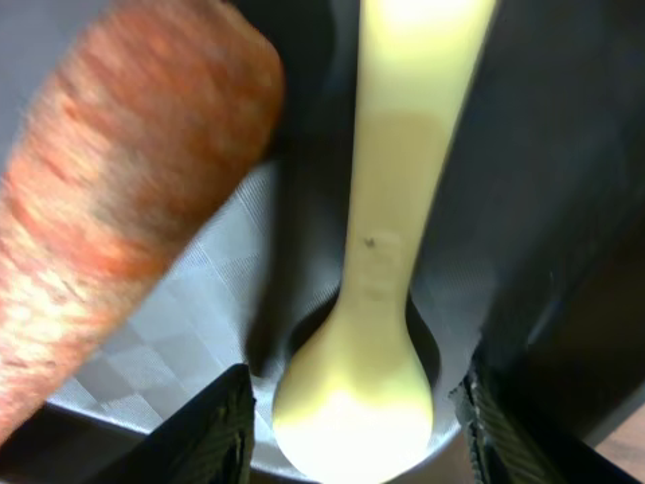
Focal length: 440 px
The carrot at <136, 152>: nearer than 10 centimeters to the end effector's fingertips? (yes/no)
Yes
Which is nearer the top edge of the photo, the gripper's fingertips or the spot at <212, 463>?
The gripper's fingertips
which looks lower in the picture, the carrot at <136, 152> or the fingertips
The fingertips
